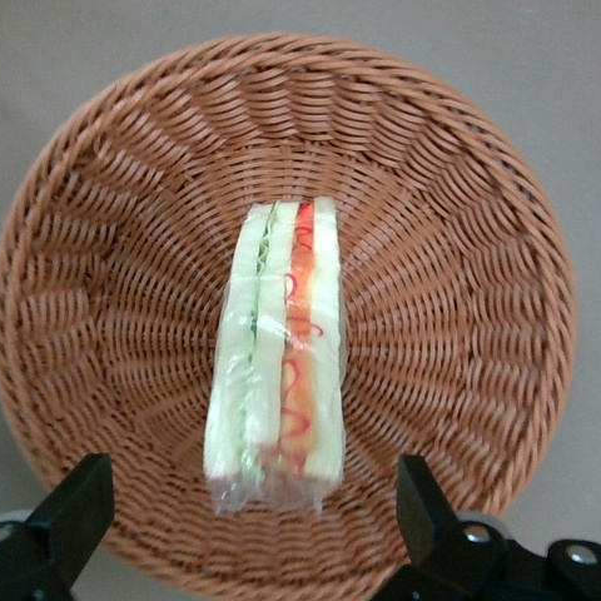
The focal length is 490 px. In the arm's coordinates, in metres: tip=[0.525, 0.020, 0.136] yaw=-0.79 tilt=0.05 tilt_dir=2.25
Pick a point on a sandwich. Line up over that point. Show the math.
Sandwich: at (273, 357)
Where the gripper would land: (261, 452)
Error right in the image ~ 0.003 m
Error up in the image ~ 0.027 m
Image right, in the arm's axes = (cos(yaw), sin(yaw)) = (cos(-0.79), sin(-0.79)) = (0.704, -0.710)
Image up, in the arm's axes = (-sin(yaw), cos(yaw)) = (0.710, 0.704)
Move = error right * image right + error up * image up = 0.003 * (0.704, -0.710) + 0.027 * (0.710, 0.704) = (0.021, 0.017) m
Target = tip + move = (0.525, 0.020) + (0.021, 0.017) = (0.546, 0.037) m
Length of the move = sqrt(0.021**2 + 0.017**2) = 0.027 m
Already lined up (within 0.02 m)? 0.027 >= 0.02, so no
